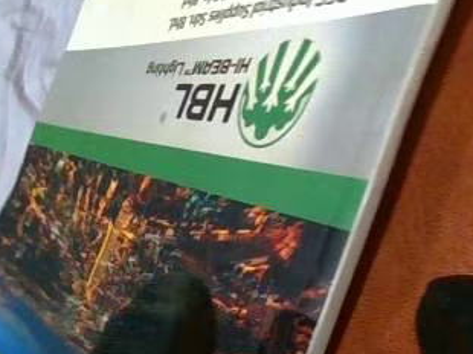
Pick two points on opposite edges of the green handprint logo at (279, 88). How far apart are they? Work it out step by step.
True size ≈ 2.6 cm
Edges: (249, 142), (307, 40)
Size in pixels = sqrt((307 - 249)^2 + (142 - 40)^2) = 117 px
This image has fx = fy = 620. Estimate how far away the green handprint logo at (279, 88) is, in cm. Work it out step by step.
Distance from the camera = focal length * true size / size in pixels = 620 * 2.6 / 117 = 13.8 cm
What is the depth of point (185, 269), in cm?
14.8
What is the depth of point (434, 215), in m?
0.118
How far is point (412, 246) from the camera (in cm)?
11.9
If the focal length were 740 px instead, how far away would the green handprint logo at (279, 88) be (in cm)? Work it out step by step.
Distance from the camera = focal length * true size / size in pixels = 740 * 2.6 / 117 = 16.4 cm
